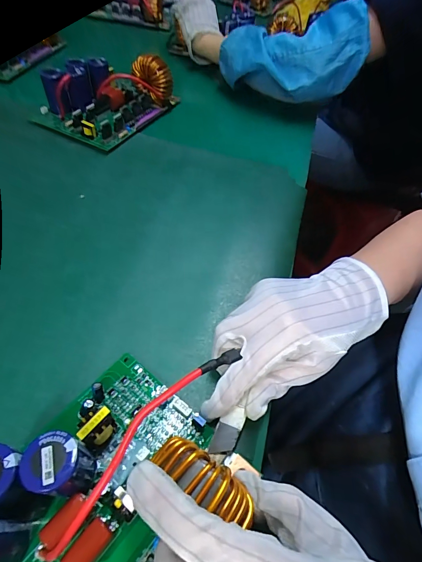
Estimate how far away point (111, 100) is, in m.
0.430
